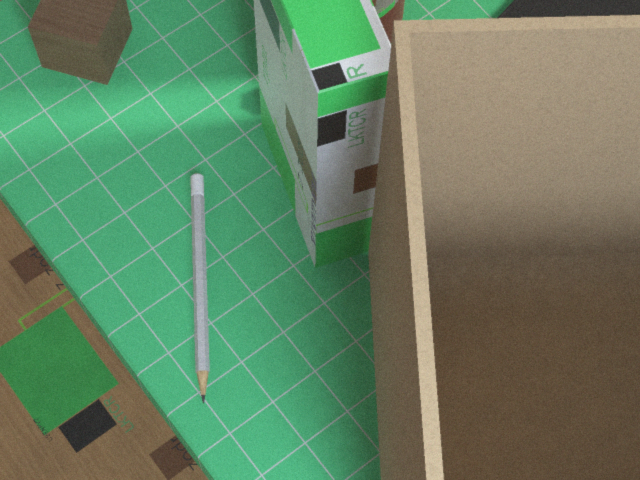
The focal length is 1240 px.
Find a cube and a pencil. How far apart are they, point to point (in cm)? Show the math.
Cube: pixel (81, 36), depth ≈ 69.4 cm
Pencil: pixel (200, 282), depth ≈ 66.9 cm
Offset across the image ≈ 15.3 cm
Depth offset = 69.4 - 66.9 = 2.5 cm
Straight-line distance = √(offset across the image² + depth offset²) = √(15.3² + 2.5²) = 15.5 cm
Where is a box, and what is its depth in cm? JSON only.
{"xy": [324, 114], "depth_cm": 53.4}
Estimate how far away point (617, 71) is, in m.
0.514
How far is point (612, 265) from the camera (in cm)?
68.0
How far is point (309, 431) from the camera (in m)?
0.642
